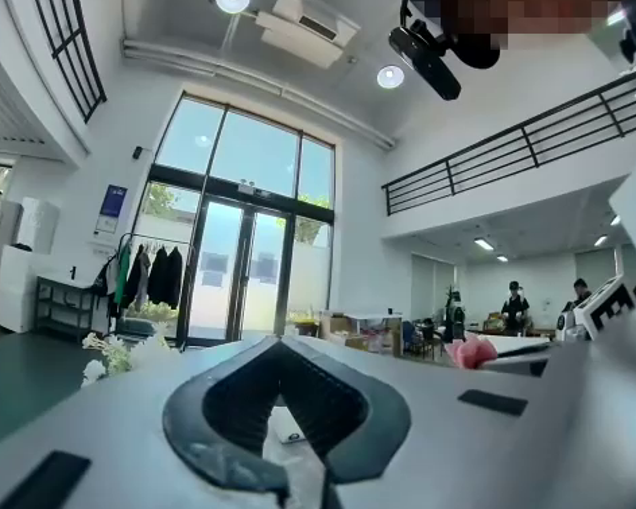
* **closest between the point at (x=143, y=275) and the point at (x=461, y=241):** The point at (x=143, y=275).
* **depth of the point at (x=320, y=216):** 12.9 ft.
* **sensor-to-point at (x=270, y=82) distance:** 9.3 ft.
